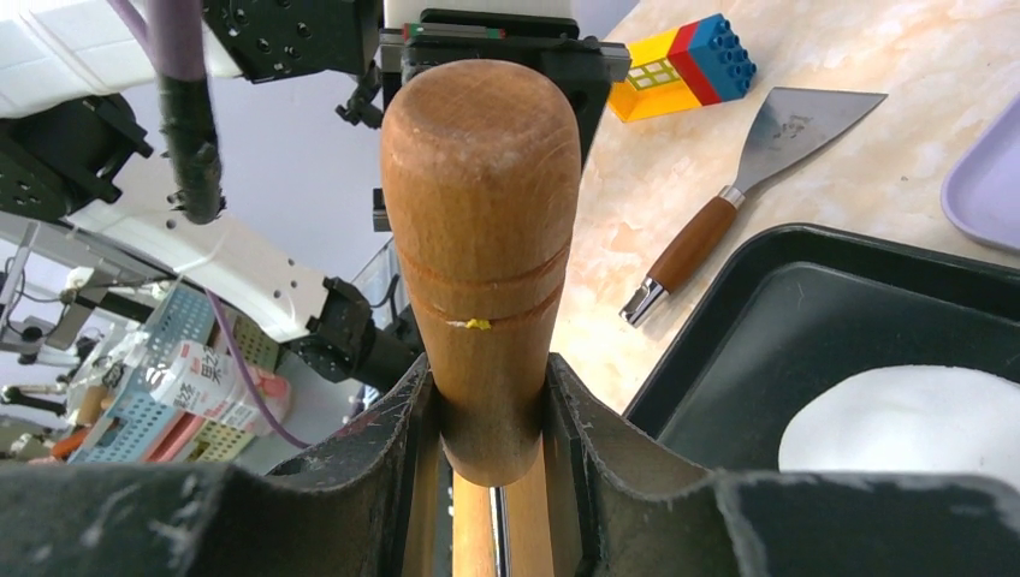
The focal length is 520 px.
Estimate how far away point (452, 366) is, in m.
0.10
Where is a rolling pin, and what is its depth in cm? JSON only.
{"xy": [479, 125], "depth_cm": 7.0}
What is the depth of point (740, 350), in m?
0.33
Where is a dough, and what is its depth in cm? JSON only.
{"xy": [908, 420], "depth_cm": 23.9}
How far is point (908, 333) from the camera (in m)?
0.27
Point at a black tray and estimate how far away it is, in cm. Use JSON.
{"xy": [830, 303], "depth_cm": 30.1}
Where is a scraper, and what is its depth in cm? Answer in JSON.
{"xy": [805, 117], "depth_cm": 37.6}
